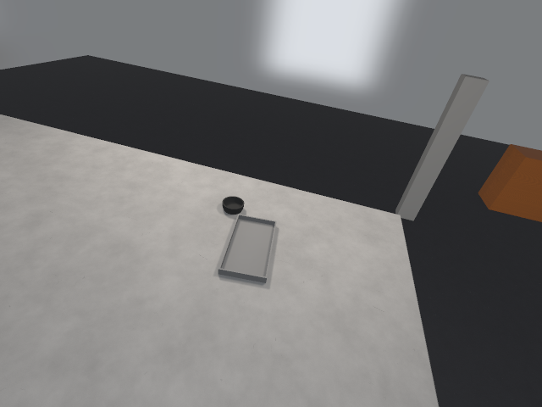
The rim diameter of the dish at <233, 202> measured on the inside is 5 centimetres.
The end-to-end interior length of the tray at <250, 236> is 17 centimetres.
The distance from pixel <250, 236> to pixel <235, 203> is 13 centimetres.
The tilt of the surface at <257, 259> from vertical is 90°.
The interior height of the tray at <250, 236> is 1 centimetre.
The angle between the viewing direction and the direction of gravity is 55°.
